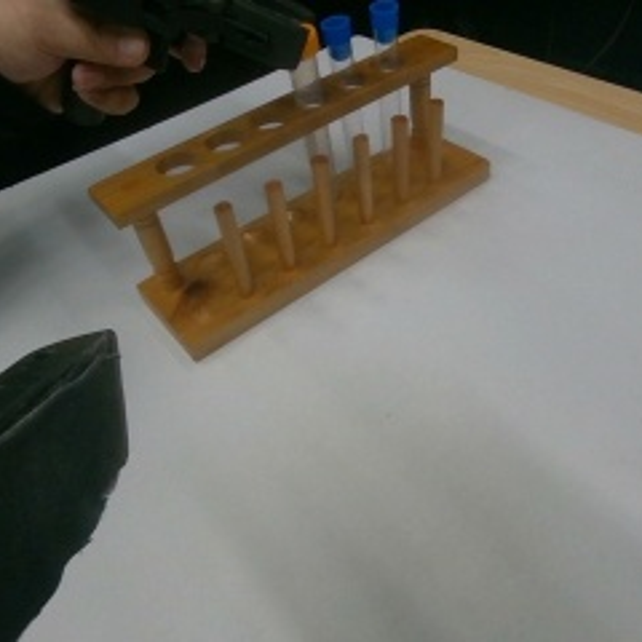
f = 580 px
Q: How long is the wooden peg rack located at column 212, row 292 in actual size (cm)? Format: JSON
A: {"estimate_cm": 20.0}
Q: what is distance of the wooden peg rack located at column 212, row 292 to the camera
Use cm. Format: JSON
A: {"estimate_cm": 33.5}
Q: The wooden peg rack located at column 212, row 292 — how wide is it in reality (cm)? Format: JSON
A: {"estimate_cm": 10.3}
